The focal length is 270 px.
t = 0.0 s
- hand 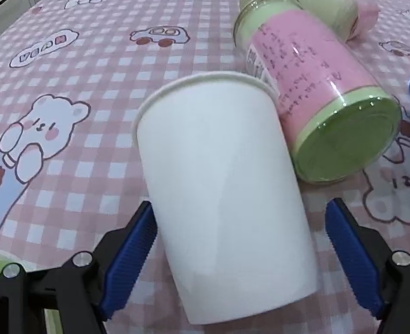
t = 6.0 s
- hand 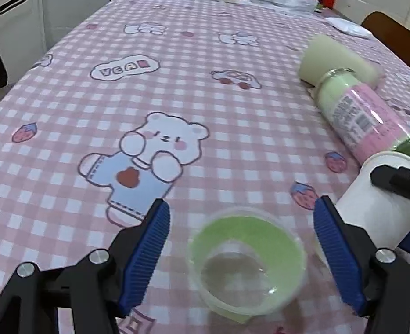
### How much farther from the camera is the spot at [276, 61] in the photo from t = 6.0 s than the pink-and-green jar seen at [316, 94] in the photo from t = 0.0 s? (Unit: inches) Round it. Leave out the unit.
12

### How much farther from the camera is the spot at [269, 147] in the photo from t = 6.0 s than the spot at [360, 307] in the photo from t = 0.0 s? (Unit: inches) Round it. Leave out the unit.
6

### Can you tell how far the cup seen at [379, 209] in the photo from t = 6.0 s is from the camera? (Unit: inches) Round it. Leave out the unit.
6

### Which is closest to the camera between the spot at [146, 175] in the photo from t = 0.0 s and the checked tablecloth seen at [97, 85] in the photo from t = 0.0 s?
spot at [146, 175] in the photo from t = 0.0 s

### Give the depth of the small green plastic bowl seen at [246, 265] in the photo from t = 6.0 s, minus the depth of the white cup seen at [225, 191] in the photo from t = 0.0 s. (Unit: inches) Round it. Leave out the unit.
3

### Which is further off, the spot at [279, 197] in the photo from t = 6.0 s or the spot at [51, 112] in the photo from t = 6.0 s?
spot at [51, 112] in the photo from t = 6.0 s

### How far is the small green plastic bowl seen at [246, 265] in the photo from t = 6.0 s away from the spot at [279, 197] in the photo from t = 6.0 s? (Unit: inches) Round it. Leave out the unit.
3

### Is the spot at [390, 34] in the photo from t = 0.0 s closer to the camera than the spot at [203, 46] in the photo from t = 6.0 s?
yep

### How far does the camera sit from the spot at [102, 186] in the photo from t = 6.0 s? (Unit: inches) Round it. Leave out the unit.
8

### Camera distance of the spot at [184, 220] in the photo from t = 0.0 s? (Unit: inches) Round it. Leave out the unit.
4

